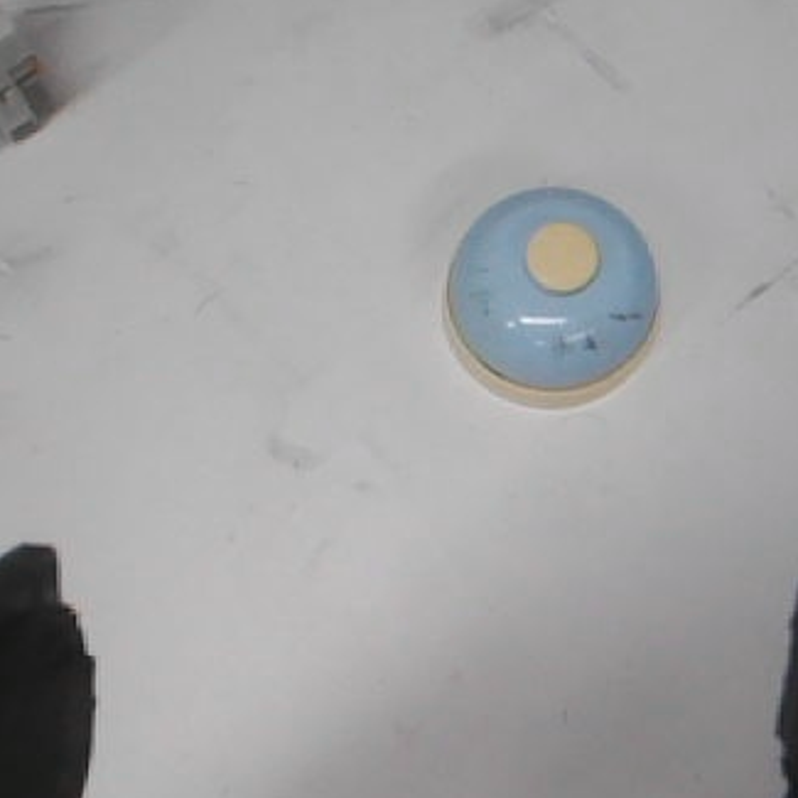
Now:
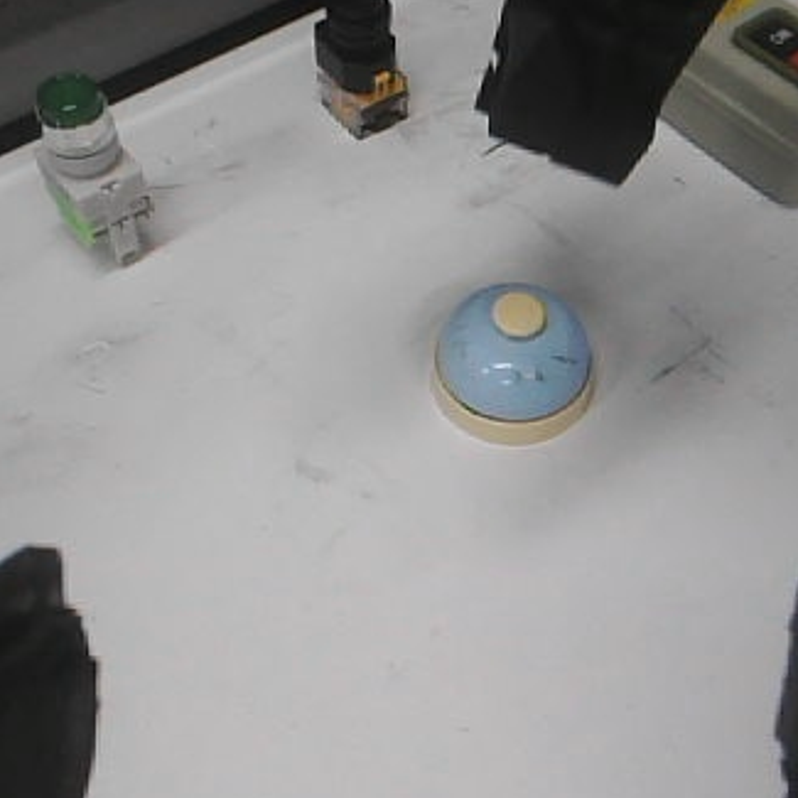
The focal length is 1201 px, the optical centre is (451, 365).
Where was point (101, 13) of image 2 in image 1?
out of view
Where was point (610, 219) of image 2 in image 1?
[686, 48]
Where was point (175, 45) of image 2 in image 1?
out of view
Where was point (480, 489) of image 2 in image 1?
[509, 476]
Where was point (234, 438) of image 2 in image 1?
[185, 406]
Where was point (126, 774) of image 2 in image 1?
out of view
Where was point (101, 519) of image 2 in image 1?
[19, 530]
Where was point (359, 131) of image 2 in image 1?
out of view
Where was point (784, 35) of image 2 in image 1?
out of view
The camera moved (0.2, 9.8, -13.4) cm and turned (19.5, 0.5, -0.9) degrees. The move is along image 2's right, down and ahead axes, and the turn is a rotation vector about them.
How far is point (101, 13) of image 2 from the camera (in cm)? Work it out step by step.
Same point in image 1: out of view, so can't triangulate
Depth ≈ 53.6 cm
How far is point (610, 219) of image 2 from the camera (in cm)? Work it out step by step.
Same point in image 1: (686, 48)
Lens distortion: small
Without the rotation = (686, 48) rotated by (-19.5, -0.5, 0.9) degrees = (670, 468)
Shift in y = 468 - 219 = 249 px
Pixels from centre = 468 - 365 = 103 px
Depth = (focal length × move down - pixels from centre × move ahead) / shift = (1201 × 9.8 - 103 × (-13.4)) / 249 = (11769.8 - (-1380.2)) / 249 = 13150 / 249 = 52.8 cm
